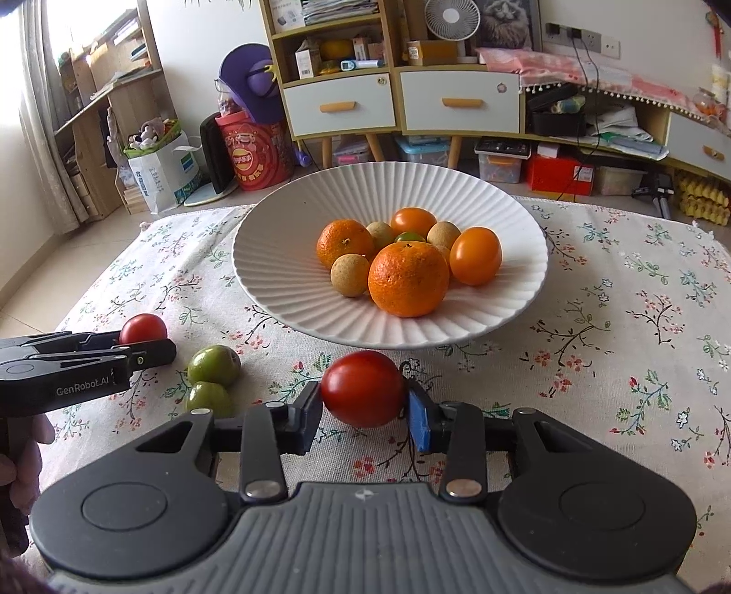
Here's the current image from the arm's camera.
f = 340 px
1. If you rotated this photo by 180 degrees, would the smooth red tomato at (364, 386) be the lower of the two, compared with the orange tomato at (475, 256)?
no
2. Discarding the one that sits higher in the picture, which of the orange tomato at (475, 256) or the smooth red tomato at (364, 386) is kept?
the smooth red tomato
